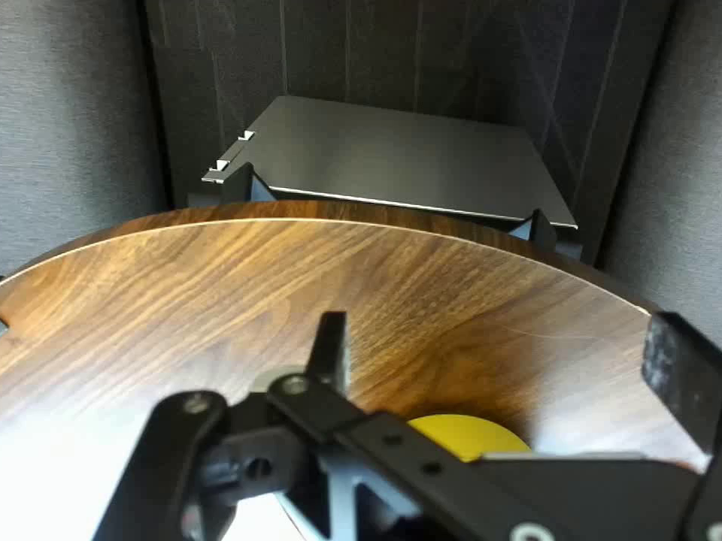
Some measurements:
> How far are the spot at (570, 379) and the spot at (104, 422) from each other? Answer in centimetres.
32.0 cm.
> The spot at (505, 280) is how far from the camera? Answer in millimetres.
303 mm.
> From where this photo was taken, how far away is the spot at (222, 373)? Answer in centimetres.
36.5 cm.
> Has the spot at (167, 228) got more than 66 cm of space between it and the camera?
No.
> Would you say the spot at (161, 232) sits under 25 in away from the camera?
Yes.
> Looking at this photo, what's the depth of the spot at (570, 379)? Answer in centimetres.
33.8 cm.
